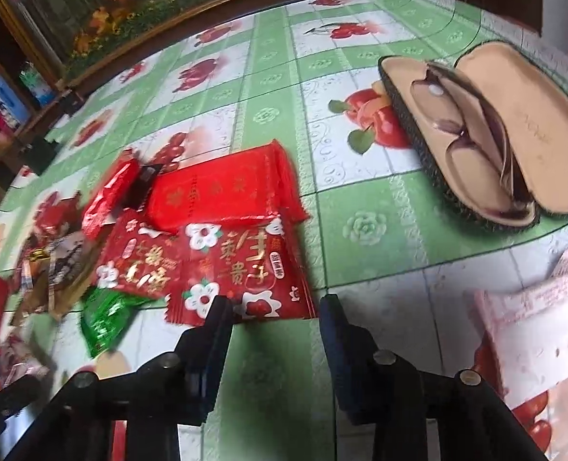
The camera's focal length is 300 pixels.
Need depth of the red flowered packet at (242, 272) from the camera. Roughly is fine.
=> I'd say 0.12 m.
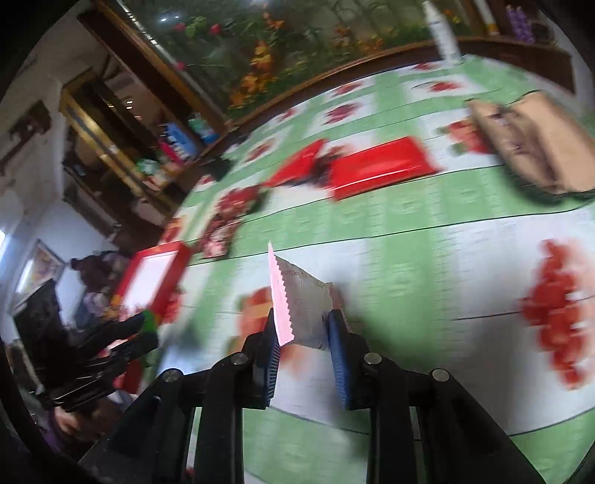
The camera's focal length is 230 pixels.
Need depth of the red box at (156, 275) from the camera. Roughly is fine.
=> I'd say 0.38 m.
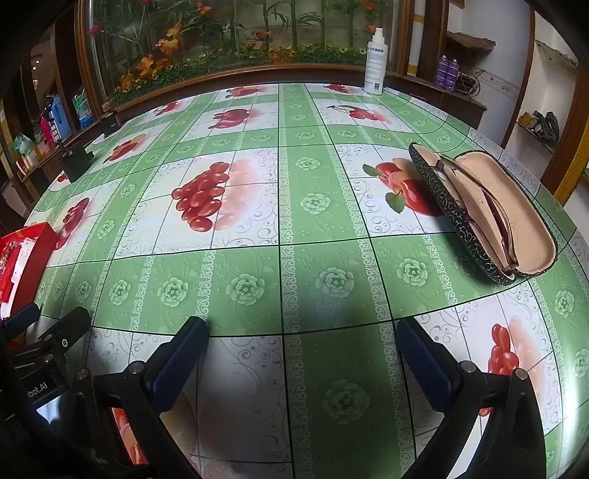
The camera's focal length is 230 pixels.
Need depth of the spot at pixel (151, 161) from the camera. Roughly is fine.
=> I'd say 0.23 m.
